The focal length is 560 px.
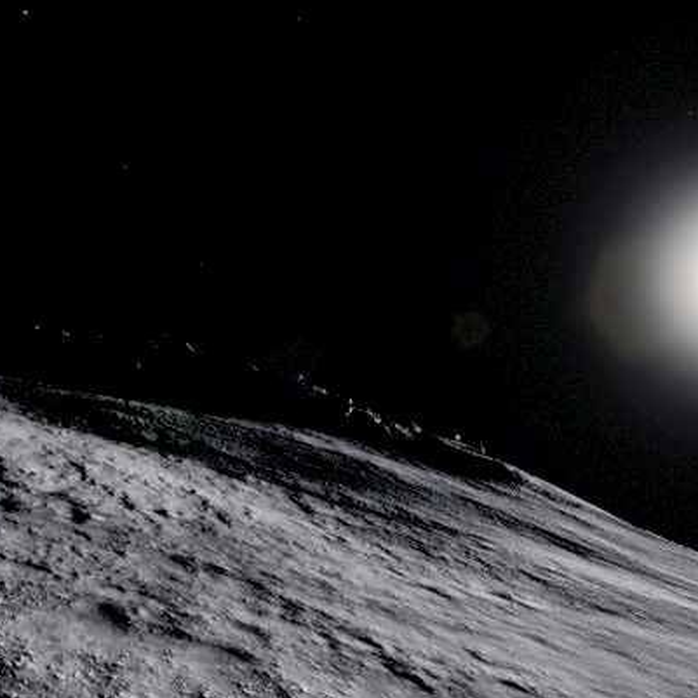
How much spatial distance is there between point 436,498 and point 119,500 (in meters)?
27.8

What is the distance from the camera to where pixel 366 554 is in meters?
18.9

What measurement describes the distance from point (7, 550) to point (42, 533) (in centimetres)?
188

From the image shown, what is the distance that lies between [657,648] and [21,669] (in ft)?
50.1

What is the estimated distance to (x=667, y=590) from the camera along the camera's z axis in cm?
3072

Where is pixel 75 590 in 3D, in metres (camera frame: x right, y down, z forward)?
(-3.92, 3.57, 8.49)

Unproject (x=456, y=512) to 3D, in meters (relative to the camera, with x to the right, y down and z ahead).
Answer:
(7.63, 11.56, 38.07)

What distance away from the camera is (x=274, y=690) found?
6.47 metres

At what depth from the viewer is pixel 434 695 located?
737 centimetres

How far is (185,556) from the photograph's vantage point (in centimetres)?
1250

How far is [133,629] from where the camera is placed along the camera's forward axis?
24.5ft

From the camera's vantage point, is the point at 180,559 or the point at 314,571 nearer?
the point at 180,559

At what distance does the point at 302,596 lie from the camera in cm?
1125

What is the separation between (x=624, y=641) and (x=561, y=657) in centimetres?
472

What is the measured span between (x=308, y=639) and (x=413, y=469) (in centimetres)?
4877

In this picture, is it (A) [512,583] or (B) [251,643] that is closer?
(B) [251,643]

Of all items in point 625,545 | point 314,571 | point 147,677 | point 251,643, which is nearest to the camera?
point 147,677

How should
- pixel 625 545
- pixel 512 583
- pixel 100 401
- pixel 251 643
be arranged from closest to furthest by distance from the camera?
1. pixel 251 643
2. pixel 512 583
3. pixel 100 401
4. pixel 625 545

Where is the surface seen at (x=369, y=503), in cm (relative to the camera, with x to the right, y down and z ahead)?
(136, 914, 3220)

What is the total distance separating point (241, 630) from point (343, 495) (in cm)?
2513

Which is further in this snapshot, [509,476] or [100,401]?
[509,476]

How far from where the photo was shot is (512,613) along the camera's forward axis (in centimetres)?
1463

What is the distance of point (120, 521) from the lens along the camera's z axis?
48.4 ft
